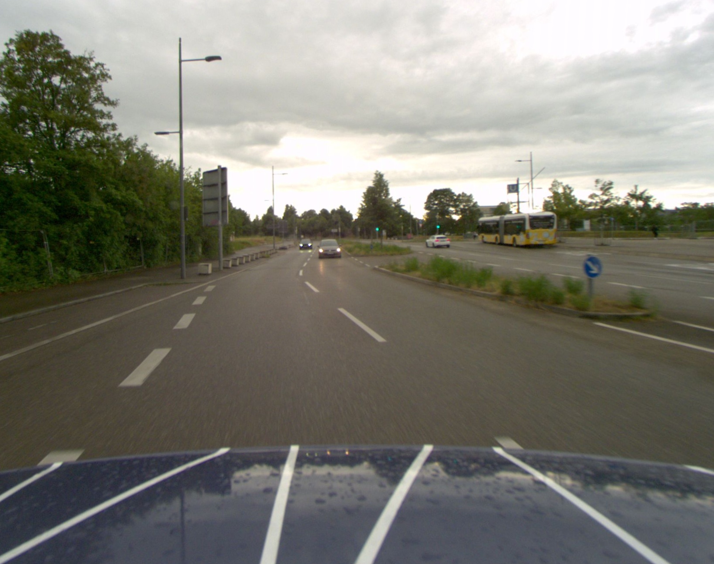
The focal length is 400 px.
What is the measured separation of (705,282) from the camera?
626 inches

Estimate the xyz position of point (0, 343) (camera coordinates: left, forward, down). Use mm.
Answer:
(6219, 6093, 1104)

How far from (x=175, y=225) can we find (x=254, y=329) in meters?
18.2

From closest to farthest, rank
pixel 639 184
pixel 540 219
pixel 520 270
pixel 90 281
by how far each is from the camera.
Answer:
pixel 90 281 < pixel 520 270 < pixel 540 219 < pixel 639 184

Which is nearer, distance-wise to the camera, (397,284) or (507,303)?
(507,303)

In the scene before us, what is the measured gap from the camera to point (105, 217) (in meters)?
14.2

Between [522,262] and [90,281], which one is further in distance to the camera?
[522,262]

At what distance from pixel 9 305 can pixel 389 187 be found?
3006cm

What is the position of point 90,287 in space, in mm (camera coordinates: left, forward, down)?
(9524, 12771, 238)

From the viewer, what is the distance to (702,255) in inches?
1015

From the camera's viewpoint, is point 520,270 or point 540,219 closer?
point 520,270

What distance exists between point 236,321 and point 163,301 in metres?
3.83

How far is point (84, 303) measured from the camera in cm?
978

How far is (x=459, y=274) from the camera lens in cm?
1296

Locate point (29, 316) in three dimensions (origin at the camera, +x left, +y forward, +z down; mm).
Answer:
(7304, 7829, 804)

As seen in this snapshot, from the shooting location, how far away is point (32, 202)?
37.8 ft

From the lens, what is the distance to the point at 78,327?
23.9 ft

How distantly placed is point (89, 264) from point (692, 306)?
1915cm

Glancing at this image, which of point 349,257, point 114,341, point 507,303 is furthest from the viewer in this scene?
point 349,257

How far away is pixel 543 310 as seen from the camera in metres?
8.49

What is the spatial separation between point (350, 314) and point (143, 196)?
1322 cm

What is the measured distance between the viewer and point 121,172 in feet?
55.4

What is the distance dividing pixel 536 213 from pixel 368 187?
15.9 metres
